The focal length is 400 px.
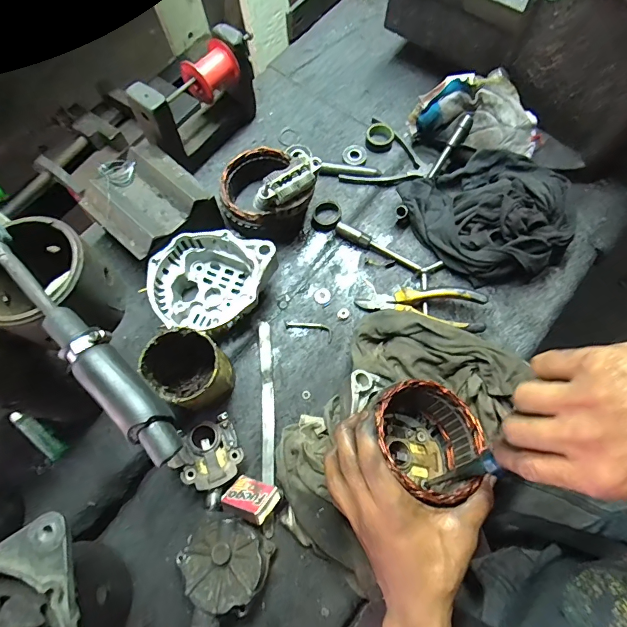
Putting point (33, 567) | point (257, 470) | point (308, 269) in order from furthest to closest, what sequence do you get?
point (308, 269) > point (257, 470) > point (33, 567)

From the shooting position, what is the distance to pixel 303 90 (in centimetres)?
65.8

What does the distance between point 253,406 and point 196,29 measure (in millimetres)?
996

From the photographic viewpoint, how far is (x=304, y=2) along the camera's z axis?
65.3cm

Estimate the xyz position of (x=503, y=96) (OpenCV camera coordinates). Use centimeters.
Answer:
(24.5, -28.1, 52.2)

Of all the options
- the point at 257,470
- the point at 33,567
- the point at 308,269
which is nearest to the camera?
the point at 33,567

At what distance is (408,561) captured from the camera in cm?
31.9

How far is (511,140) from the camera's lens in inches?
20.54

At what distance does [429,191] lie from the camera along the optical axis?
541 mm

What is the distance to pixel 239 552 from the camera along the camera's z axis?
1.307ft

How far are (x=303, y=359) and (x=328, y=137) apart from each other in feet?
1.152

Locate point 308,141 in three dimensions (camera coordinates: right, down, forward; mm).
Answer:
(-7, -263, 619)

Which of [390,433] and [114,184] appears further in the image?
[114,184]

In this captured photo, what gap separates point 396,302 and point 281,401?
0.191m

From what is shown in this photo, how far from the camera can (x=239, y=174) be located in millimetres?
564

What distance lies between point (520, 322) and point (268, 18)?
0.733 meters

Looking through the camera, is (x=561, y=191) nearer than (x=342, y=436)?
No

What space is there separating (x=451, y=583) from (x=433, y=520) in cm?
4.6

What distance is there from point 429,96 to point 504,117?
102 mm

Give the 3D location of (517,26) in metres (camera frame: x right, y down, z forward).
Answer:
(0.246, -0.346, 0.487)

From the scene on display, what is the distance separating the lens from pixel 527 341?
507mm

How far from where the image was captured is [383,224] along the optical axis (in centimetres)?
57.3

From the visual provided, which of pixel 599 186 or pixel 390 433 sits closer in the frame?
pixel 390 433
